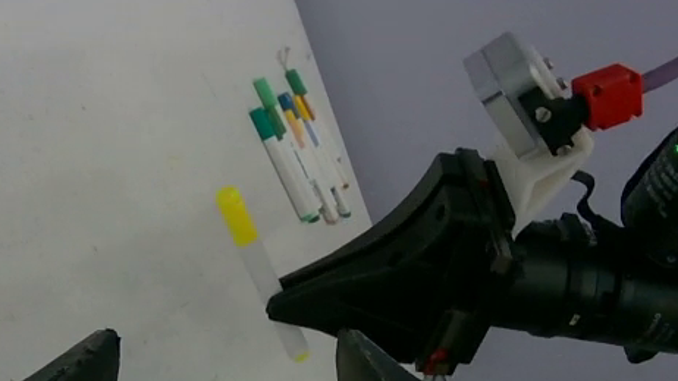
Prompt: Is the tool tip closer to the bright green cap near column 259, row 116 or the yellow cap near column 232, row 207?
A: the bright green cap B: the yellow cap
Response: B

